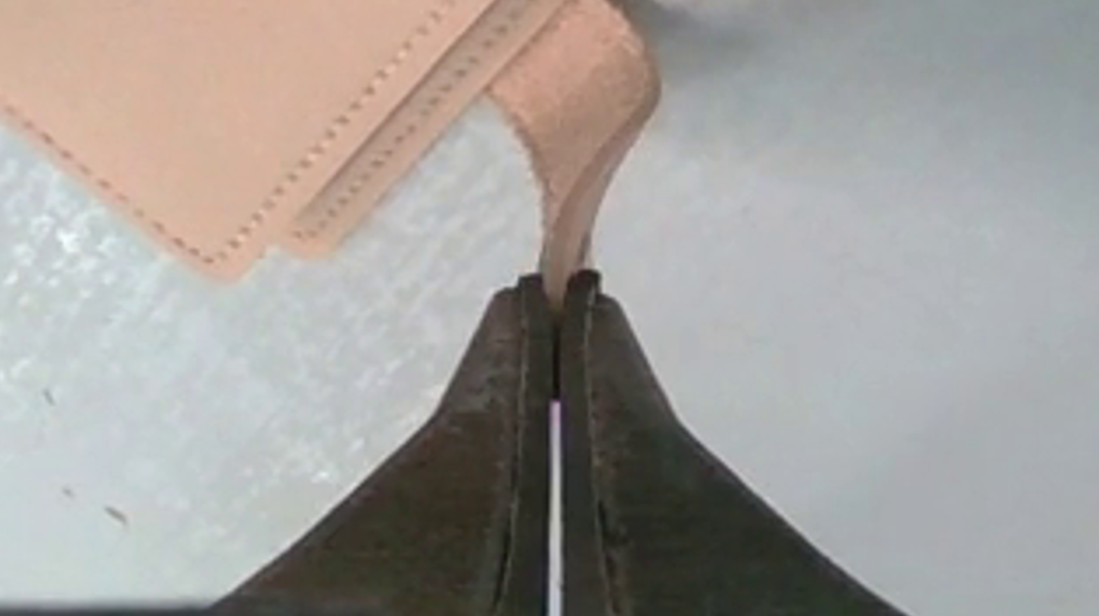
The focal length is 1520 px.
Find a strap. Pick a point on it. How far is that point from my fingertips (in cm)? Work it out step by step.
Where the fingertips would meet: pixel (556, 319), depth ≈ 14.9 cm
Strap: pixel (575, 92), depth ≈ 17.6 cm
Forward = object depth - fingertip depth = 17.6 - 14.9 = 2.7 cm
Right of the fingertips ≈ 0.2 cm
Down from the fingertips ≈ -2.3 cm
Straight-line distance = √(forward² + right² + down²) = √(2.7² + 0.2² + (-2.3)²) = 3.6 cm
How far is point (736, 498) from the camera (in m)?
0.093
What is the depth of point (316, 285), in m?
0.217
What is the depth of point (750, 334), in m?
0.199
